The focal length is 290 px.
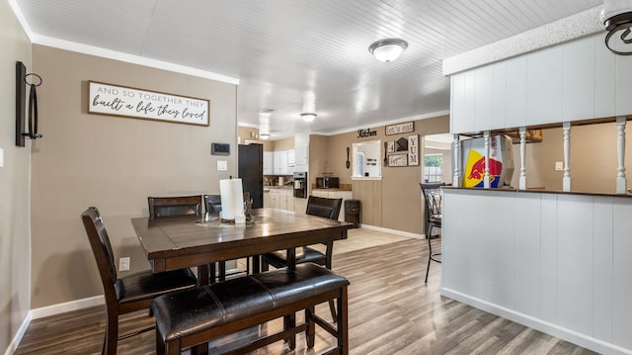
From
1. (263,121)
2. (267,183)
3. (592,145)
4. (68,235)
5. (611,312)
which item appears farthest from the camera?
(267,183)

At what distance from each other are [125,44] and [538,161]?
17.0 feet

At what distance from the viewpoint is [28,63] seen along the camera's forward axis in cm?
238

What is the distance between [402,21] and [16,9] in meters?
2.78

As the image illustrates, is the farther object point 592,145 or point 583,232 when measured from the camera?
point 592,145

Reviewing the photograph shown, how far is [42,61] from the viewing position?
251 centimetres

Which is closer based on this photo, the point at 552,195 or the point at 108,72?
the point at 552,195

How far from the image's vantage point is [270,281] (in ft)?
5.42

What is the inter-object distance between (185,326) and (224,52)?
8.07 ft

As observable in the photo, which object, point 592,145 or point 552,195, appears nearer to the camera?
point 552,195

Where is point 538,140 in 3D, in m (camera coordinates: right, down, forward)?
(2.45, -0.40, 3.23)

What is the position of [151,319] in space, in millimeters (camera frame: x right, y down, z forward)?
(-1365, 1180, 2439)

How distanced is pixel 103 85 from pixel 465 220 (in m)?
3.62

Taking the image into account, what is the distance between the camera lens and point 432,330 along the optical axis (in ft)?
7.48

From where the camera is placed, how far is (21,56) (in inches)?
86.3

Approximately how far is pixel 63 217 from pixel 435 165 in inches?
304

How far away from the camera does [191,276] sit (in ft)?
6.61

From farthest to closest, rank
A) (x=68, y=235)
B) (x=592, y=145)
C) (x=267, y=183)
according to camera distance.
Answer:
1. (x=267, y=183)
2. (x=592, y=145)
3. (x=68, y=235)

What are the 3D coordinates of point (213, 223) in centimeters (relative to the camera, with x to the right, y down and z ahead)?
(-68, 31, 196)

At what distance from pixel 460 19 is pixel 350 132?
16.4 feet

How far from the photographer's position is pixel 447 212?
9.58 feet

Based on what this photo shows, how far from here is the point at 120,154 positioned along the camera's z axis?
9.31 feet

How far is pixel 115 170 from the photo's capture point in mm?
2807
